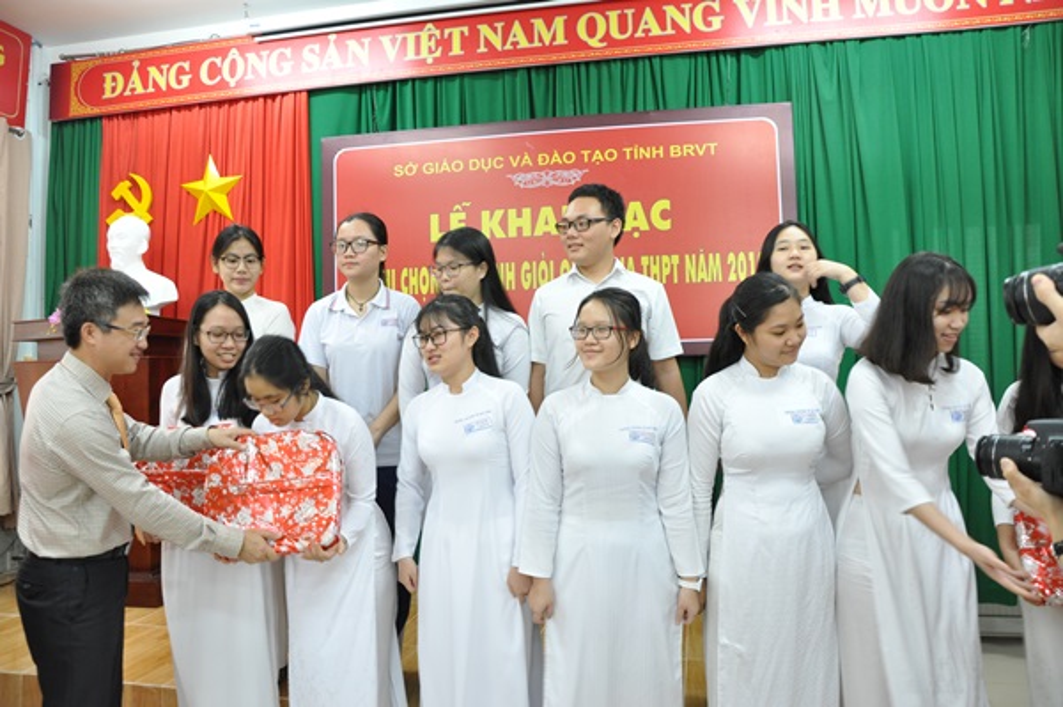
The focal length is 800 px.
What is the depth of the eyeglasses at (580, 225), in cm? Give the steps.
Edges: (555, 225), (613, 219)
True size: about 18.8 cm
Size in pixels = sqrt((613 - 555)^2 + (225 - 219)^2) = 58 px
Distance = focal length * true size / size in pixels = 800 * 18.8 / 58 = 259.3 cm
